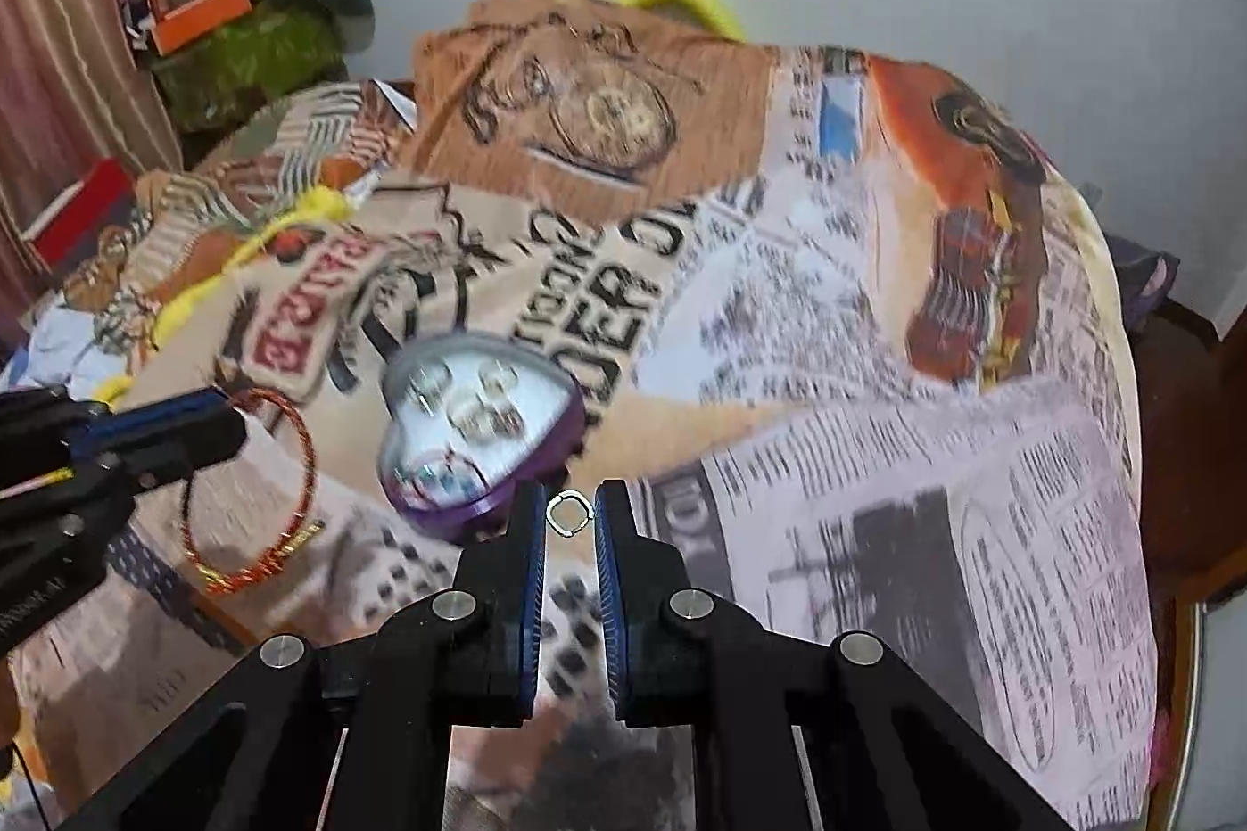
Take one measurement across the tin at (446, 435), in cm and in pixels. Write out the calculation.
True span ≈ 9.7 cm
Opposite edges: (383, 488), (544, 355)
Span in pixels = √((544 - 383)² + (488 - 355)²) = 209 px
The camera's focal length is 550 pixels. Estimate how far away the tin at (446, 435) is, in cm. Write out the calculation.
Depth = focal length × true span / span in pixels = 550 × 9.7 / 209 = 25.5 cm
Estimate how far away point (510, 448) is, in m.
0.236
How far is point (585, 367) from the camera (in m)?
0.290
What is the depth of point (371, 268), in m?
0.342
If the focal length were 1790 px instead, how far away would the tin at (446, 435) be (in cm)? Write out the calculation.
Depth = focal length × true span / span in pixels = 1790 × 9.7 / 209 = 83.1 cm
